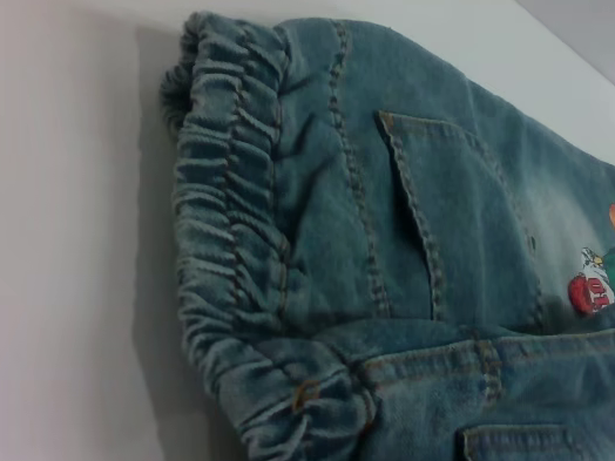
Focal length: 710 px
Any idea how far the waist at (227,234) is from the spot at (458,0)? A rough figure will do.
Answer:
0.33 m
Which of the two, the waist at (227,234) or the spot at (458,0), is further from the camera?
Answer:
the spot at (458,0)
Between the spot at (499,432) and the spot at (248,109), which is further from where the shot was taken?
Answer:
the spot at (499,432)
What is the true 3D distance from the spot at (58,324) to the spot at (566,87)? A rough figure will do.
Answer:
0.53 m
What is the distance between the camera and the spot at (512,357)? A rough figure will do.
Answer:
0.31 m
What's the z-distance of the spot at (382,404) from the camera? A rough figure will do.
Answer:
0.24 m
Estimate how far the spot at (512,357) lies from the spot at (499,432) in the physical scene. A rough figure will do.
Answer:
0.03 m
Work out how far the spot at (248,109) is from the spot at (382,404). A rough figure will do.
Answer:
0.11 m
